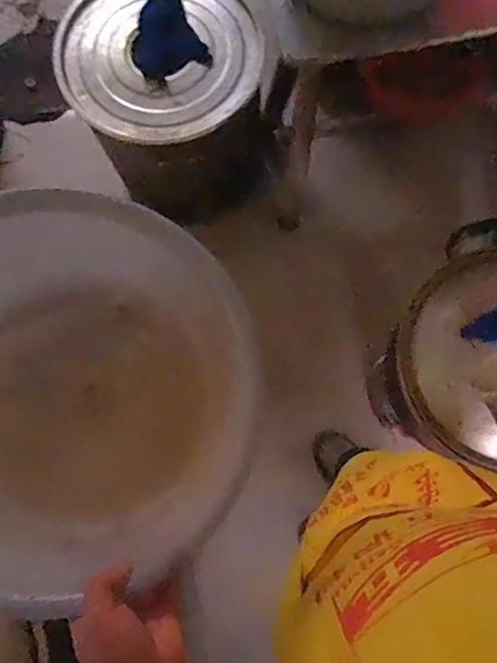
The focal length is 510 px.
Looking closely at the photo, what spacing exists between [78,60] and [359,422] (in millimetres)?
1094

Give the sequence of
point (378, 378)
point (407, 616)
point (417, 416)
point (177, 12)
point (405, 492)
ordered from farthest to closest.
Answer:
point (378, 378) → point (177, 12) → point (417, 416) → point (405, 492) → point (407, 616)

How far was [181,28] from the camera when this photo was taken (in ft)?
3.924

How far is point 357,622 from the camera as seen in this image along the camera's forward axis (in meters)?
0.359

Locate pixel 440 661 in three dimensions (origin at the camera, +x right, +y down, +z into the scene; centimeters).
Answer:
(11.1, 19.0, 28.3)

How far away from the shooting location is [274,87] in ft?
4.328

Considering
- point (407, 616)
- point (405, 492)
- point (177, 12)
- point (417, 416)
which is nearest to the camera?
point (407, 616)

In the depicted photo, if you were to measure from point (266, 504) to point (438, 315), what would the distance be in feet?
2.413

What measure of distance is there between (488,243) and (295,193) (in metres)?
0.687

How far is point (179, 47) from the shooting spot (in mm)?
1186

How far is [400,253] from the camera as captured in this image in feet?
4.684

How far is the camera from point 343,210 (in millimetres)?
1437

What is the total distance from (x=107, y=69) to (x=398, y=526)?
1128 millimetres

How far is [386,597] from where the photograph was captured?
359mm

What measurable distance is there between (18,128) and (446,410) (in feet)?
4.923

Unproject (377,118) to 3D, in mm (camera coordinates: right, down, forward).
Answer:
(338, -554, 1335)

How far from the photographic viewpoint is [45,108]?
181.3 centimetres

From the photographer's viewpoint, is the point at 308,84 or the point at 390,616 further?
the point at 308,84

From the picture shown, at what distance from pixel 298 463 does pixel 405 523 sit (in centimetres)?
91.8

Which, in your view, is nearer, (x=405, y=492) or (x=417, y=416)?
(x=405, y=492)

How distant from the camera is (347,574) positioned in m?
0.431

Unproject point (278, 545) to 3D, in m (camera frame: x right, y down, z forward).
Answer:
(0.077, 0.547, 1.287)

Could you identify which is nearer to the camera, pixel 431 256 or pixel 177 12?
pixel 177 12
